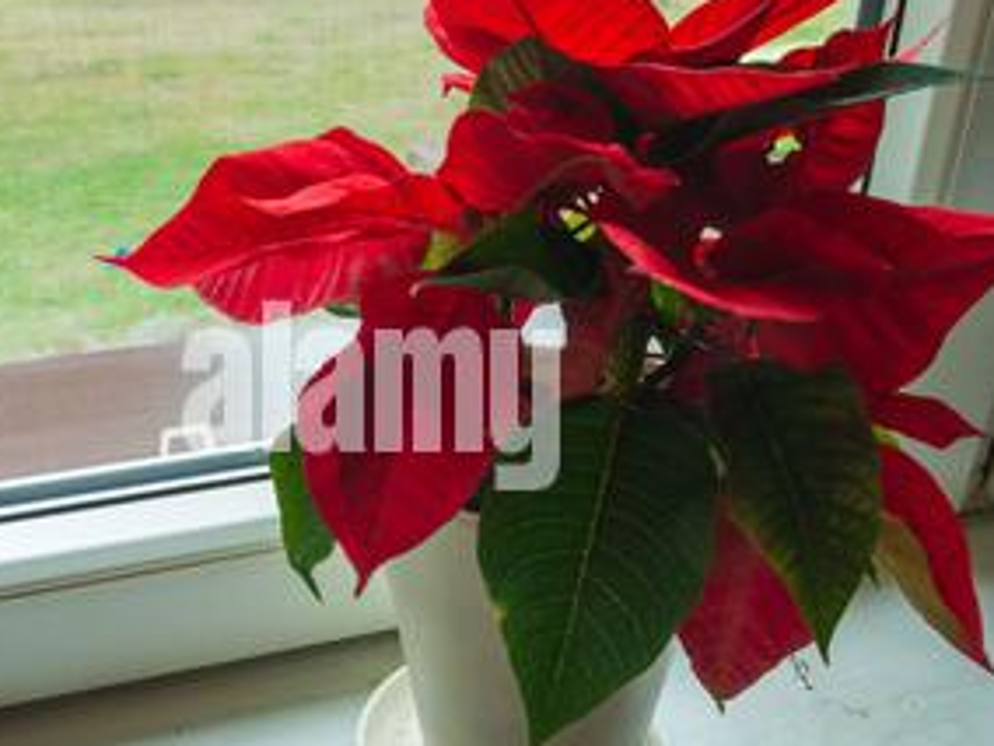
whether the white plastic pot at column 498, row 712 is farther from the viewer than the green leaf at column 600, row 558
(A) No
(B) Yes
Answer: B
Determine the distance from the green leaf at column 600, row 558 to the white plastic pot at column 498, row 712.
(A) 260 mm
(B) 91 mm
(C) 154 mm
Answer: C
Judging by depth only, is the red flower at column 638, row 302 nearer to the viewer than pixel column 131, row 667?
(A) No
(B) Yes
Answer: B
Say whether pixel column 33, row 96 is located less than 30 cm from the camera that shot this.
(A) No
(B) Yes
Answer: A
